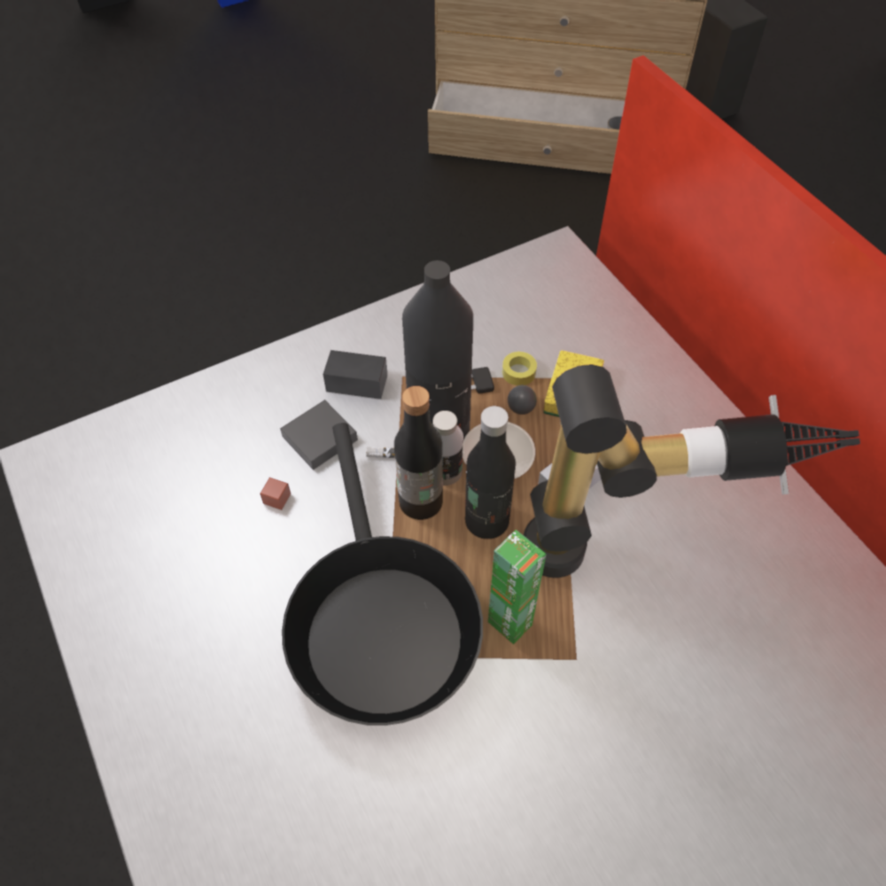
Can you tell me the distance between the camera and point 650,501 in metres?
1.191

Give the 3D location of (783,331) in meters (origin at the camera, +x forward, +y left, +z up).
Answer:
(1.256, -0.488, 0.159)

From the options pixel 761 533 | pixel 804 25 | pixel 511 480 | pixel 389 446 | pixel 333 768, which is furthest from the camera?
pixel 804 25

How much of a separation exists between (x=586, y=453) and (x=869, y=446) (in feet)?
1.714

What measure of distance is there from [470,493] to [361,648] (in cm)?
23.3

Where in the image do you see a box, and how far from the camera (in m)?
(314, 434), 1.230 m

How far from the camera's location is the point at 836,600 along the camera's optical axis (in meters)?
1.107

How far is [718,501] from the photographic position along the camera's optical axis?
3.908 feet

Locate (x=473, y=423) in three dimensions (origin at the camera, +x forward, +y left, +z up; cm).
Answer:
(126.7, -4.4, 2.8)

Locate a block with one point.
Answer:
(355, 374)

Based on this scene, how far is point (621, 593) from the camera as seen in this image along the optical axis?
3.655ft

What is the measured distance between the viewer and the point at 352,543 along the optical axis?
110.6 cm

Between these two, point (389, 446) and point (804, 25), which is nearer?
point (389, 446)

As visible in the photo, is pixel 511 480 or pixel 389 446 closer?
pixel 511 480

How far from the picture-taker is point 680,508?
1185 mm

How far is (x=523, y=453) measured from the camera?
4.034ft

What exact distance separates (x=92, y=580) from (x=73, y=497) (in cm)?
13.7

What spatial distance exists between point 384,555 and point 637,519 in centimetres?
34.3

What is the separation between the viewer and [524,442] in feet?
4.051
